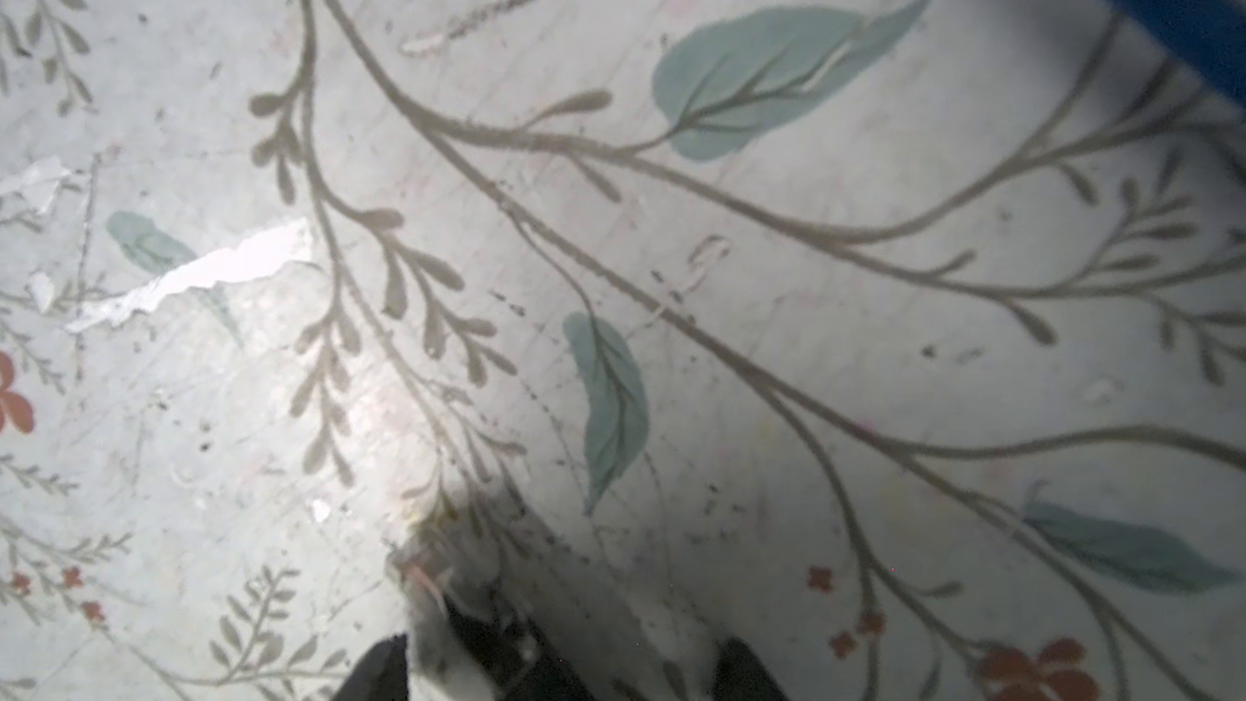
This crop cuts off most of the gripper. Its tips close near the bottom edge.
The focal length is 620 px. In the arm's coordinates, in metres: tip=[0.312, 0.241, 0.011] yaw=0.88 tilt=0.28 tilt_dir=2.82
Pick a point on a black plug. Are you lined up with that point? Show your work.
Black plug: at (540, 687)
Where the gripper would land: (553, 677)
Gap right in the picture ~ -0.001 m
Gap up in the picture ~ 0.003 m
Picture right, in the arm's axes = (cos(yaw), sin(yaw)) = (cos(0.88), sin(0.88)) = (0.637, 0.771)
Picture up, in the arm's axes = (-sin(yaw), cos(yaw)) = (-0.771, 0.637)
Move = gap right * picture right + gap up * picture up = -0.001 * (0.637, 0.771) + 0.003 * (-0.771, 0.637) = (-0.003, 0.001) m
New position = tip + move = (0.312, 0.241) + (-0.003, 0.001) = (0.309, 0.242) m
Length of the move = sqrt((-0.003)**2 + 0.001**2) = 0.003 m
Lined up (within 0.02 m)? 0.003 < 0.02, so yes
